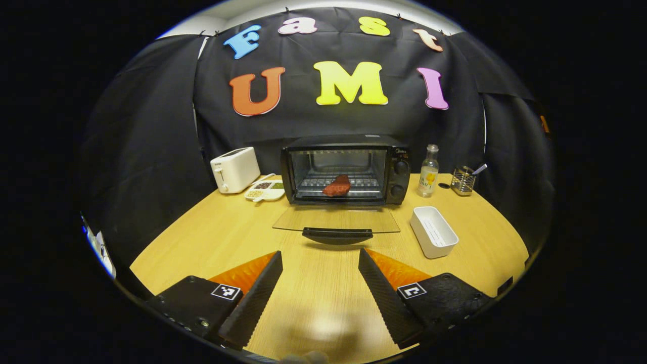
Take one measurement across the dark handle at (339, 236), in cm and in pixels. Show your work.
Real size ≈ 13.2 cm
Endpoints: (302, 235), (372, 237)
Apparent size = √((372 − 302)² + (237 − 235)²) = 70 px
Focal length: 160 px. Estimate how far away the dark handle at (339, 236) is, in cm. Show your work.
Depth = focal length × real size ÷ apparent size = 160 × 13.2 ÷ 70 = 30.2 cm
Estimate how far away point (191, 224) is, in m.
0.383
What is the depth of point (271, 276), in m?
0.107
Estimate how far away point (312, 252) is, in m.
0.298
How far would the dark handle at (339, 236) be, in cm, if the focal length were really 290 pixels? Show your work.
Depth = focal length × real size ÷ apparent size = 290 × 13.2 ÷ 70 = 54.7 cm
